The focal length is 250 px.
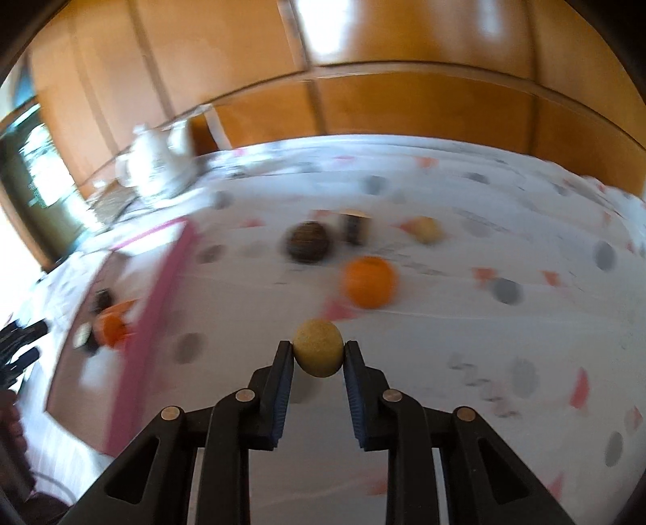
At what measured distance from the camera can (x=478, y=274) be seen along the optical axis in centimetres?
18.4

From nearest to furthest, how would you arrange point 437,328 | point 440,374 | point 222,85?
point 440,374
point 437,328
point 222,85

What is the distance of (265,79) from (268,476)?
53.7cm

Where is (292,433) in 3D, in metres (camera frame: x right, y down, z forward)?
(-0.015, 0.094, 0.133)

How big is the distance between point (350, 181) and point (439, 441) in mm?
299

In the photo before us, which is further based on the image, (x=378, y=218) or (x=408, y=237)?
(x=378, y=218)

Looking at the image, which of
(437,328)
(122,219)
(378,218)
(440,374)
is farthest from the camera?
(122,219)

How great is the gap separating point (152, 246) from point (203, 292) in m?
0.176

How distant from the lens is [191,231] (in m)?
0.294

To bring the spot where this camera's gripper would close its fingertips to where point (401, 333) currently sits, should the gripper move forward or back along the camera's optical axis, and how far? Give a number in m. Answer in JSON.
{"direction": "forward", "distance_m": 0.038}

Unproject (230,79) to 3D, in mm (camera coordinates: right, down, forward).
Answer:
(-169, -391, 342)

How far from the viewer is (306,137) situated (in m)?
0.399

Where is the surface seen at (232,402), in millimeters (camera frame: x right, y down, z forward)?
(-27, 39, 69)

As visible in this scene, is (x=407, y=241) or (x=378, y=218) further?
(x=378, y=218)

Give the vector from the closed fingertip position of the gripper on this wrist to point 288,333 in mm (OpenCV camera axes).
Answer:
(-24, 3, 54)

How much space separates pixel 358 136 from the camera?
366mm

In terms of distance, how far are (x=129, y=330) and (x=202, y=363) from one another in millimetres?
105

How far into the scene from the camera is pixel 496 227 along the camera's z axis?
216mm

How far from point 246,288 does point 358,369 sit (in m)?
0.157

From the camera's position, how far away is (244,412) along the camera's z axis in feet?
0.221

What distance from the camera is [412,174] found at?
0.273 meters

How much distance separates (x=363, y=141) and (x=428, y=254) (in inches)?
10.17

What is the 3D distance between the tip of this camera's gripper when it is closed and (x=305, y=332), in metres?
0.025

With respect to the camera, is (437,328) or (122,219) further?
(122,219)

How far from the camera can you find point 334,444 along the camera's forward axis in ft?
0.407

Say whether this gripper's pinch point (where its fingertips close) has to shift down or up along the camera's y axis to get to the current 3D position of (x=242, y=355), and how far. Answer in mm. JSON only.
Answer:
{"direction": "down", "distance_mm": 20}

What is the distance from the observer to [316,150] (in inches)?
15.18
